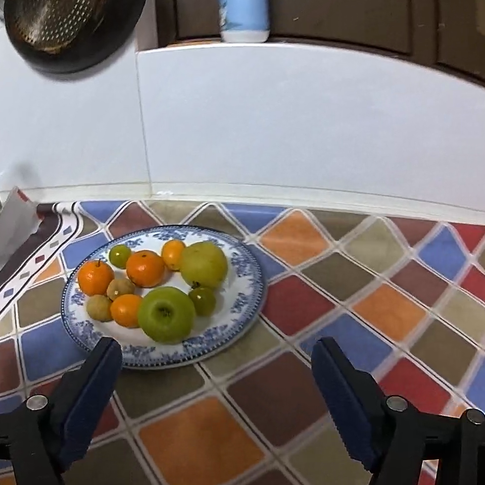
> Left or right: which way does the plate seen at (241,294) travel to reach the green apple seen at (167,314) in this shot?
left
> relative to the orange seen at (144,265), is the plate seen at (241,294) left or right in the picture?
right
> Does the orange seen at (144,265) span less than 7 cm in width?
yes
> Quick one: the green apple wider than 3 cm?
yes
